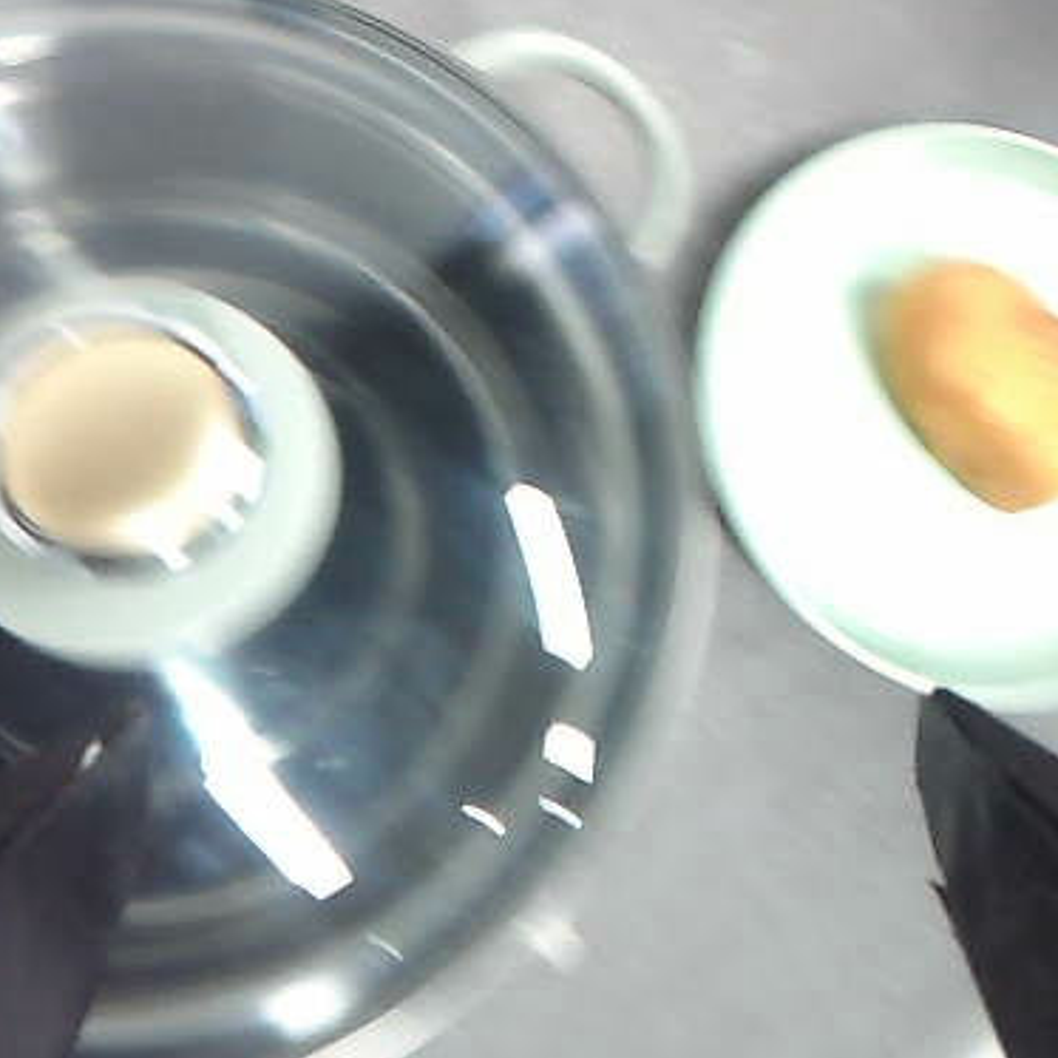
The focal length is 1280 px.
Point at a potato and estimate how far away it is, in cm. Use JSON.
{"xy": [991, 381], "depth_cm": 42.5}
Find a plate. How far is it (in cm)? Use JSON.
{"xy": [801, 455], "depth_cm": 45.1}
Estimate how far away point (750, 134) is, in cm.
47.5
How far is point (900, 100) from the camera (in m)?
0.490
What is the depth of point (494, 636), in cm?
37.1
